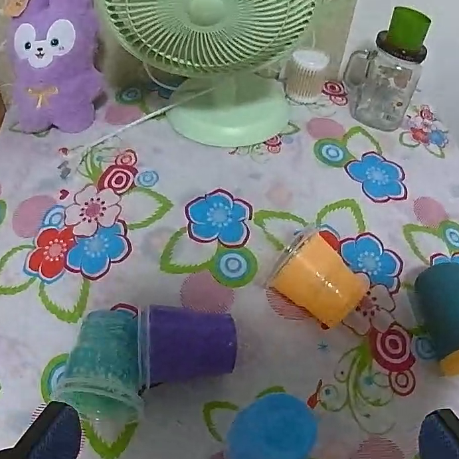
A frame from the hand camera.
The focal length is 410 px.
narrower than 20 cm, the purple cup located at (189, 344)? Yes
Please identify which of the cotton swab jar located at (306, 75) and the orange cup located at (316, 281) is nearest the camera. The orange cup
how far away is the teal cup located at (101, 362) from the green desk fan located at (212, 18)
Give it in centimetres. Roughly 31.3 cm
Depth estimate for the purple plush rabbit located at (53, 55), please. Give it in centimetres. Roughly 41.9 cm
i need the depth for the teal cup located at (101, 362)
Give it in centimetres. Roughly 29.8 cm
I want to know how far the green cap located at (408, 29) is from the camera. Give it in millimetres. Roughly 419 mm
